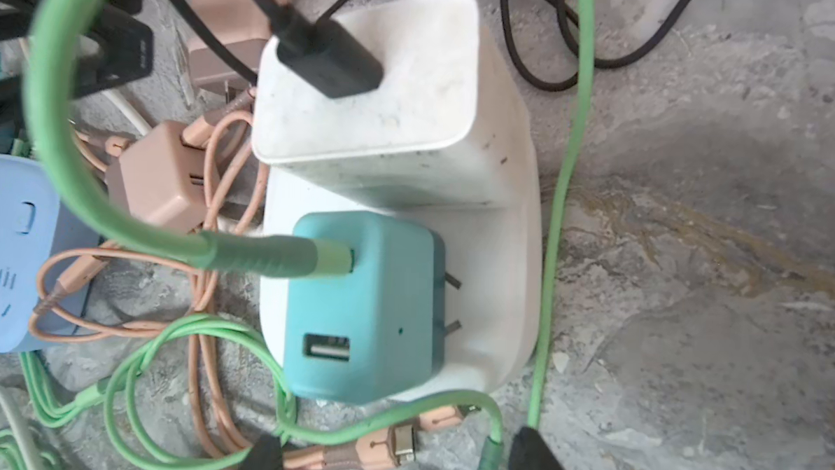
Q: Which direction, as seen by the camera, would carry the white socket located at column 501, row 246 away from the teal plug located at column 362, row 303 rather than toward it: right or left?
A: right
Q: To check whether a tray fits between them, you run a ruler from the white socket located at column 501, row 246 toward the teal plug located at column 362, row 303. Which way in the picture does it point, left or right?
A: left
